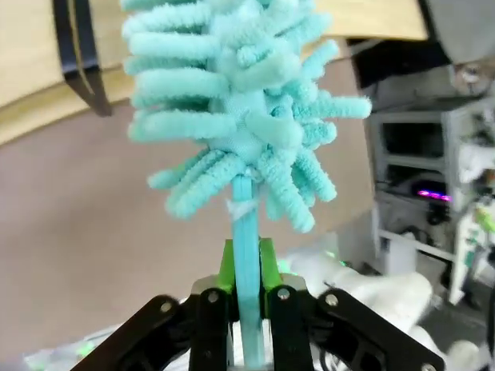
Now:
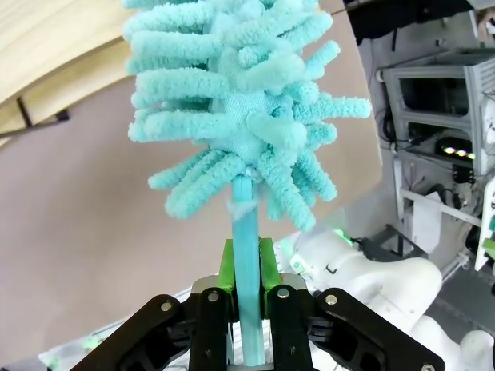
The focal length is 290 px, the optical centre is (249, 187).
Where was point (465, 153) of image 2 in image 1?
[439, 196]
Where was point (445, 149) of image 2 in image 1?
[420, 192]
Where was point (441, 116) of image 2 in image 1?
[419, 158]
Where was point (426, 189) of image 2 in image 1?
[401, 230]
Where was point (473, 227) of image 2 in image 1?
[447, 266]
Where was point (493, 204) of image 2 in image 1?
[467, 240]
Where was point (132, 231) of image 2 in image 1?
[155, 232]
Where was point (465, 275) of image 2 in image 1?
[439, 315]
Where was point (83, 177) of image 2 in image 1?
[116, 174]
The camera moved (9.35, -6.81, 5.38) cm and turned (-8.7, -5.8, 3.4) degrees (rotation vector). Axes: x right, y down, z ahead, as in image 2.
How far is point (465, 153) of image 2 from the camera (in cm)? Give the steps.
Match in image 1: (439, 196)
Lens distortion: too large to triangulate
Depth ≈ 163.5 cm
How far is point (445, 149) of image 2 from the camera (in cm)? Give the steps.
Match in image 1: (420, 192)
Lens distortion: too large to triangulate
Depth ≈ 179.5 cm
